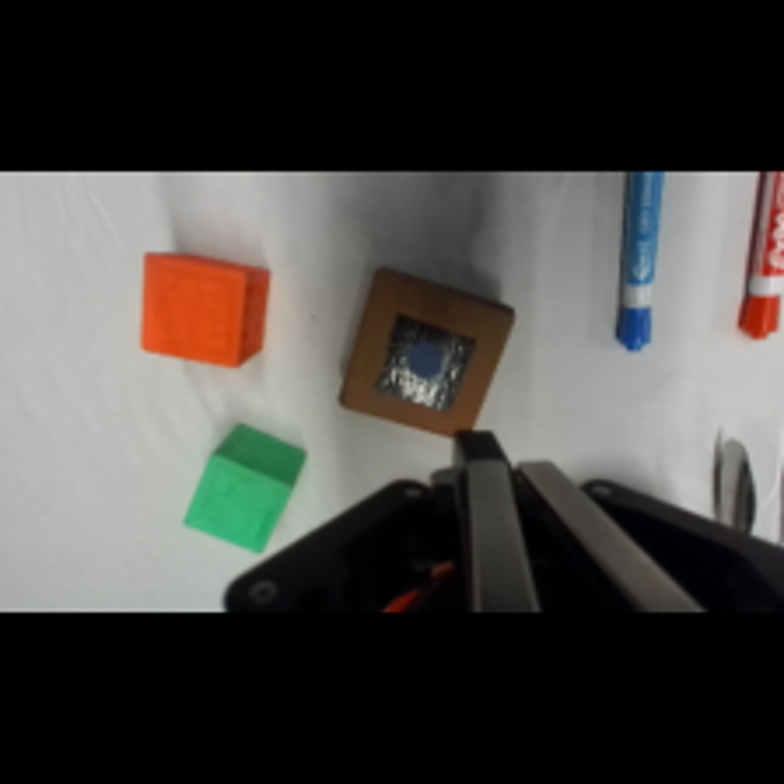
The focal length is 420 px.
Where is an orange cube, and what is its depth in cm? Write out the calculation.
Location: (211, 313)
Opposite edges: (198, 359), (208, 262)
Apparent size = √((208 − 198)² + (359 − 262)²) = 98 px
True size ≈ 5.6 cm
Distance from the camera = focal length × true size ÷ apparent size = 420 × 5.6 ÷ 98 = 24.0 cm
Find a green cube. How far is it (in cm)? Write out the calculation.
Location: (243, 491)
Opposite edges: (224, 541), (266, 437)
Apparent size = √((266 − 224)² + (541 − 437)²) = 112 px
True size ≈ 7.4 cm
Distance from the camera = focal length × true size ÷ apparent size = 420 × 7.4 ÷ 112 = 27.8 cm
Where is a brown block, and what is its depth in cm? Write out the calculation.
Location: (393, 295)
Opposite edges: (359, 336), (493, 378)
Apparent size = √((493 − 359)² + (378 − 336)²) = 140 px
True size ≈ 8.8 cm
Distance from the camera = focal length × true size ÷ apparent size = 420 × 8.8 ÷ 140 = 26.4 cm
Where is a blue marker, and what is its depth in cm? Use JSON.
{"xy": [645, 190], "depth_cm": 26.0}
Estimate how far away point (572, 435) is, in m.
0.320
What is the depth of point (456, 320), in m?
0.258
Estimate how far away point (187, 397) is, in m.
0.310
